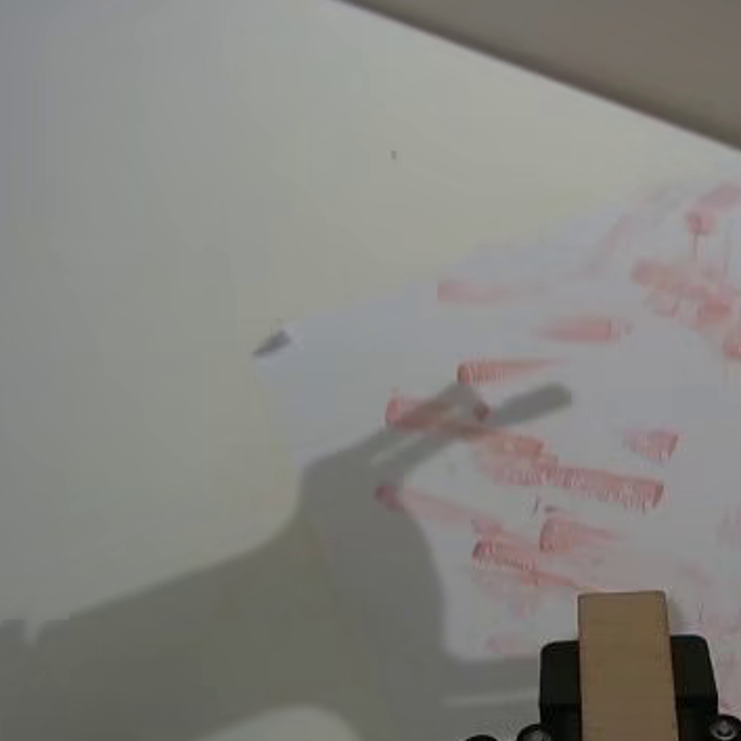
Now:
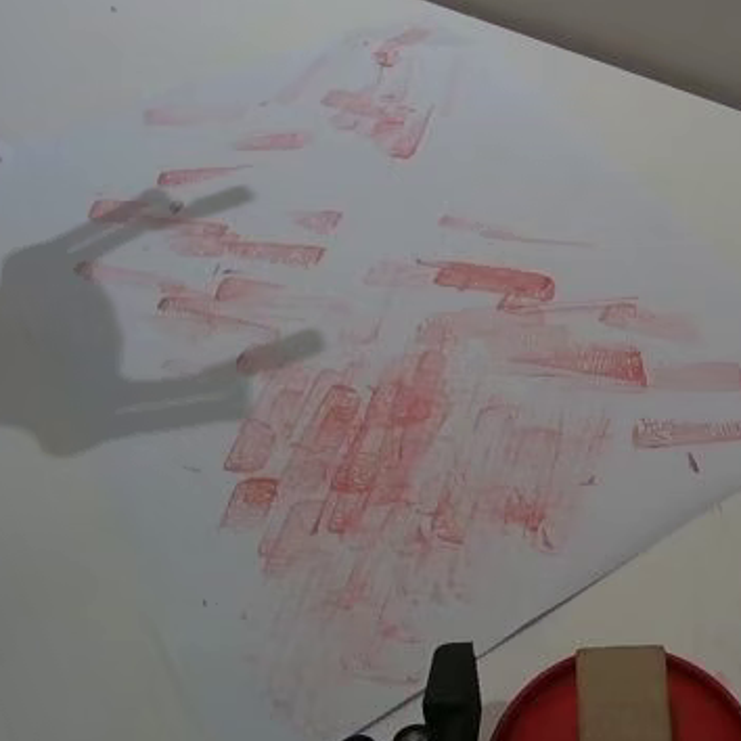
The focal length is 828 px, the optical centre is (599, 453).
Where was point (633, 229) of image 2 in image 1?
out of view
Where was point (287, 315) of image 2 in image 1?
[630, 581]
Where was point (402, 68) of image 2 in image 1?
[720, 235]
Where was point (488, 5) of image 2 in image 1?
out of view
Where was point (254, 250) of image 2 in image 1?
[578, 480]
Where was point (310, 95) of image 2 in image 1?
[620, 267]
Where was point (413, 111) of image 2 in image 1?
out of view
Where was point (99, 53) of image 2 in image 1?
[383, 206]
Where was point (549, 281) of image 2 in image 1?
out of view
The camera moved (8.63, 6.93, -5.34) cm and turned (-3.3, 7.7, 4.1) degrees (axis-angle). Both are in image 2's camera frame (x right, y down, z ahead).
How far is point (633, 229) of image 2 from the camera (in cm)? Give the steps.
In image 1: out of view, so can't triangulate
Estimated depth ≈ 31.0 cm
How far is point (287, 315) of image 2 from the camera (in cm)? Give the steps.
In image 1: (630, 581)
Lens distortion: small
Corrected for the turn = (630, 581) rotated by (3.3, -7.7, -4.1) degrees = (526, 534)
Disparity in x = 526 - 287 = 239 px
Pixels from centre = 526 - 599 = -73 px
Depth = (focal length · move right - pixels from centre · move ahead) / disparity = (828 · 8.63 - (-73) · (-5.34)) / 239 = (7145.64 - 389.82) / 239 = 6755.82 / 239 = 28.3 cm
